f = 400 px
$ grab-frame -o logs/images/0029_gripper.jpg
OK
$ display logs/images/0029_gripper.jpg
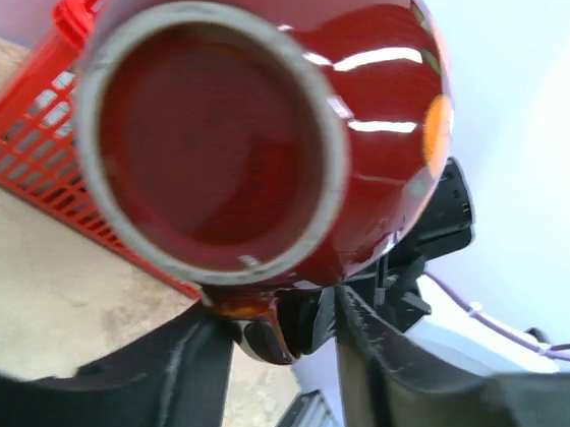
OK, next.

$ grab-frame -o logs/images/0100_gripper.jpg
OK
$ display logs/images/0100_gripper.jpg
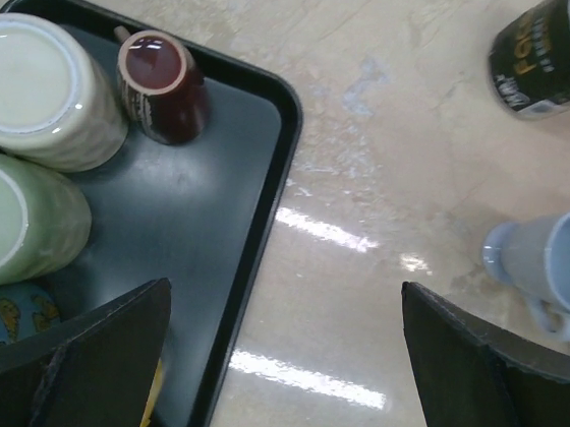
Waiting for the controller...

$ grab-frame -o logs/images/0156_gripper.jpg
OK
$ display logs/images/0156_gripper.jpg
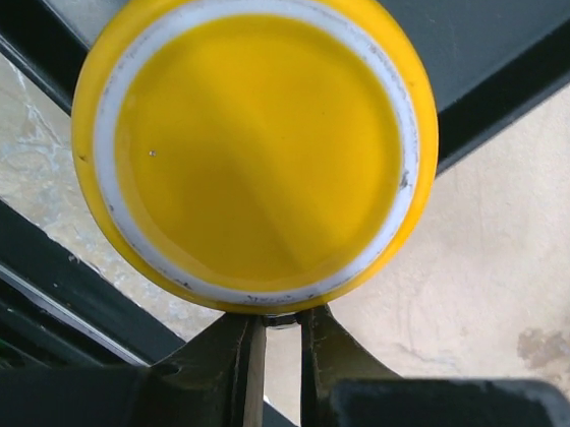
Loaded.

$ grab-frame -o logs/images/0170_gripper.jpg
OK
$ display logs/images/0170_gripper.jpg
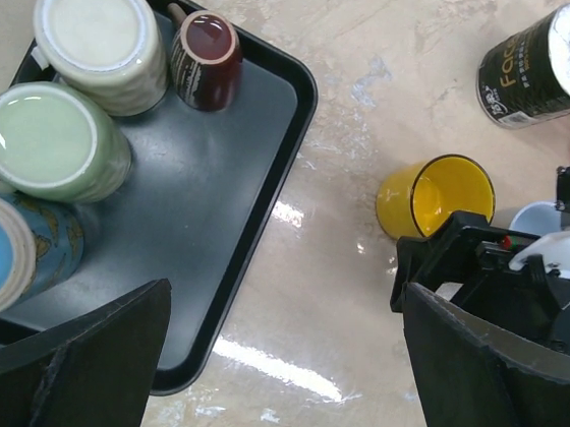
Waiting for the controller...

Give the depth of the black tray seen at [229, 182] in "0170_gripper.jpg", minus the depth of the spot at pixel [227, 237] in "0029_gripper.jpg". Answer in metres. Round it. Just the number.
0.31
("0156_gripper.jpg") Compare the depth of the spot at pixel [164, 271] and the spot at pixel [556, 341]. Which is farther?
spot at pixel [556, 341]
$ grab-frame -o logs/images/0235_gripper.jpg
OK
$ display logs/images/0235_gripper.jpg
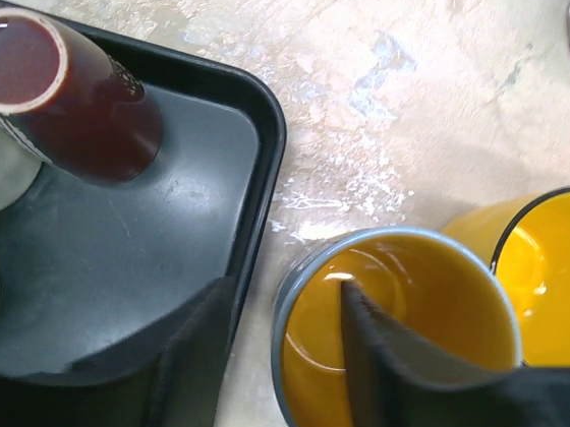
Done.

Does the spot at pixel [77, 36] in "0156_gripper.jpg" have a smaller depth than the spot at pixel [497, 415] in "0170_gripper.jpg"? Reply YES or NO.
NO
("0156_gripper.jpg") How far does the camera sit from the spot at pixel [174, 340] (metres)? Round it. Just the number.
0.23
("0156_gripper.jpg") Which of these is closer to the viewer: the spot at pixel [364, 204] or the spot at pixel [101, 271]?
spot at pixel [364, 204]
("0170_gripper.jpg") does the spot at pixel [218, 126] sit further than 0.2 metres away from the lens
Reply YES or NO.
YES
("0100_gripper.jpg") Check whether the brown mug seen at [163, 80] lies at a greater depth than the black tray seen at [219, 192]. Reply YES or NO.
NO
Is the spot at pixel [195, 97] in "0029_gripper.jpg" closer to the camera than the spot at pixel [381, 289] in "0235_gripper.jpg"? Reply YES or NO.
YES
